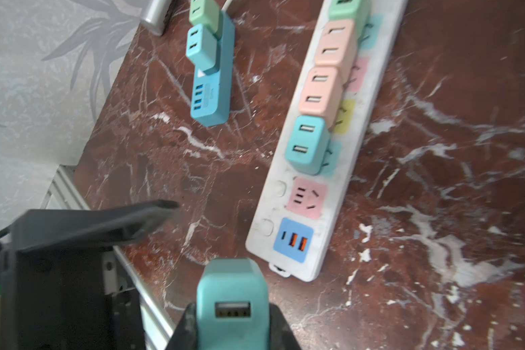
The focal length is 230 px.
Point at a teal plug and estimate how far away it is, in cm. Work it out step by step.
Location: (233, 307)
Edge pixels: (197, 321), (269, 321)
Span in pixels = 269 - 197 = 72 px
Physical span ≈ 2.5 cm
Distance from the camera = focal length × physical span / span in pixels = 230 × 2.5 / 72 = 8.0 cm
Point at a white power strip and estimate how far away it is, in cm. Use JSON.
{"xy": [298, 263], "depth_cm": 22.7}
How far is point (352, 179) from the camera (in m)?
0.242
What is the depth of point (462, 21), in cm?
21.7
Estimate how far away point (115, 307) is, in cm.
14.4
